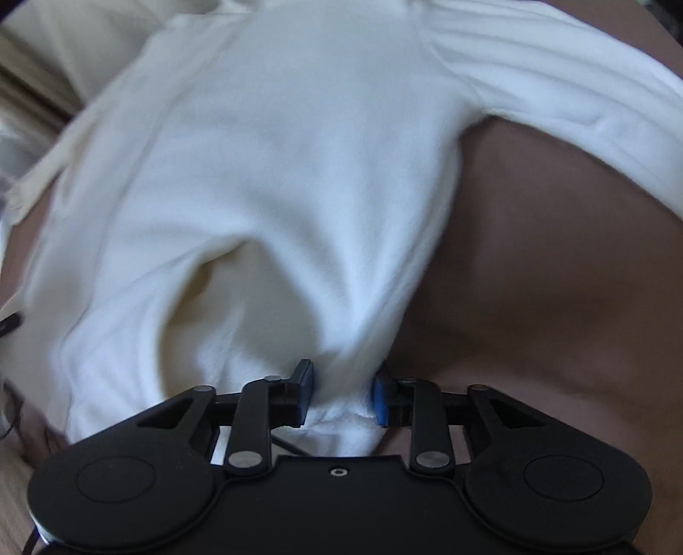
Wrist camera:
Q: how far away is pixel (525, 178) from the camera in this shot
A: 14.2 cm
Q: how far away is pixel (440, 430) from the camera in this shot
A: 6.9 cm
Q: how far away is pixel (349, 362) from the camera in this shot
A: 13.1 cm
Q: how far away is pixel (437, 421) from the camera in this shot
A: 7.3 cm
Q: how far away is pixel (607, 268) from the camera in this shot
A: 12.4 cm
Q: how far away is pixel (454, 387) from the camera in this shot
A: 14.3 cm
